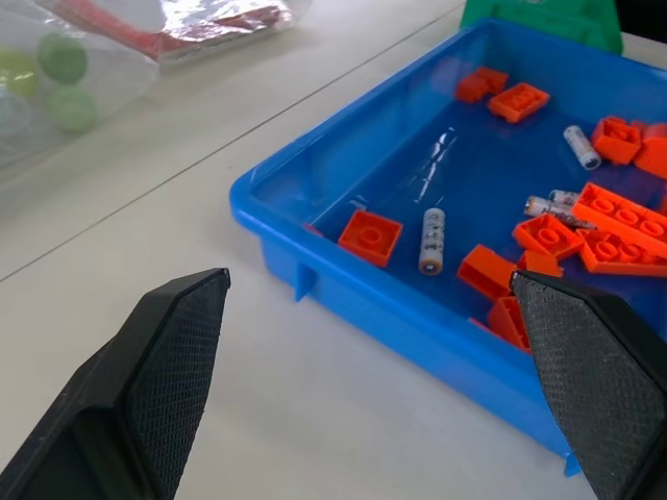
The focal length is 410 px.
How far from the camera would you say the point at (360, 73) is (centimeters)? Approx. 40 cm
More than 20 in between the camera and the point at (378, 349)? No
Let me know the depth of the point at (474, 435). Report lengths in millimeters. Approx. 179 mm
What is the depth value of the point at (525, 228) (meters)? Approx. 0.25 m
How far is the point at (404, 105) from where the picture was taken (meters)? Approx. 0.29 m
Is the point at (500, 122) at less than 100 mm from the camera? No
